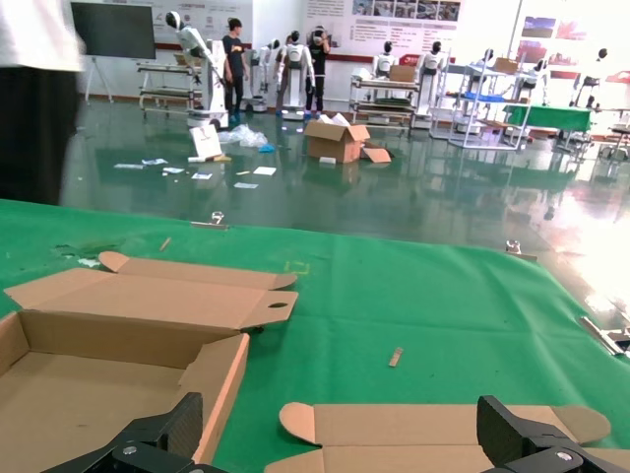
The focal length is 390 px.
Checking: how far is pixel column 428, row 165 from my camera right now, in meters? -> 4.22m
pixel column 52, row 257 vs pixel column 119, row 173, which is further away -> Pixel column 119, row 173
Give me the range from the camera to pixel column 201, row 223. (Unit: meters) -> 0.77m
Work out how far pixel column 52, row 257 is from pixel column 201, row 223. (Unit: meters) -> 0.26m
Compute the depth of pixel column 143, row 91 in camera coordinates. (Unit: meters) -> 5.16m
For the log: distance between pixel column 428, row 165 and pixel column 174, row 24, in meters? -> 3.35m
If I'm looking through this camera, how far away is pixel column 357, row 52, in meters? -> 5.28m
